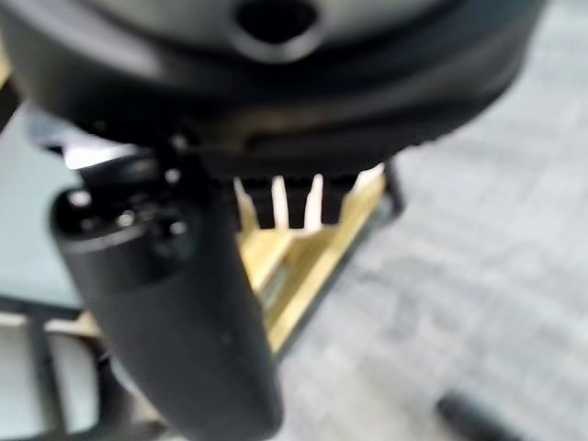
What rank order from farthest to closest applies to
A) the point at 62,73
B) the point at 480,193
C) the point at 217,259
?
1. the point at 480,193
2. the point at 217,259
3. the point at 62,73

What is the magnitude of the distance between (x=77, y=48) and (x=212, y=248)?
40mm

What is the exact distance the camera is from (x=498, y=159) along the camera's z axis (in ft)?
2.00

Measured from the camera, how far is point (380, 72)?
0.148 ft

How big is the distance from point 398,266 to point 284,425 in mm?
455

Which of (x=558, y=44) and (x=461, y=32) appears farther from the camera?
(x=558, y=44)

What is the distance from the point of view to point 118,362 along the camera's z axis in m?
0.07

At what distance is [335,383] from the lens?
614mm

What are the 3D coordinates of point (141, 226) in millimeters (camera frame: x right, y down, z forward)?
(-29, -1, 52)

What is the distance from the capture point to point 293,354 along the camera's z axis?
2.283ft

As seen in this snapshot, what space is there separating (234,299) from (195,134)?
3.9cm

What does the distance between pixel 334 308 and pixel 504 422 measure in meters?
0.36

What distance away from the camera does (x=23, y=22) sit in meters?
0.04

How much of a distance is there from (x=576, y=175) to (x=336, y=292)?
53.2cm

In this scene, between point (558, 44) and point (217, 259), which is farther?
point (558, 44)

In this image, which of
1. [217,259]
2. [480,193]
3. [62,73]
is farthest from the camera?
[480,193]

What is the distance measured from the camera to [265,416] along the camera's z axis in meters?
0.09

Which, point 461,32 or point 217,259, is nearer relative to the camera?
point 461,32

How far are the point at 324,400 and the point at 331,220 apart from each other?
2.038 feet

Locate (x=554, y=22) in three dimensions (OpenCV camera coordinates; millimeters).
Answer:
(608, -492, 638)

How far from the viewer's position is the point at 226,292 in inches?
2.61

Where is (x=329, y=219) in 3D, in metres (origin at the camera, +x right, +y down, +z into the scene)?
(0.015, -0.005, 0.123)

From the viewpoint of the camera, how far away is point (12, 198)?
13.21 inches
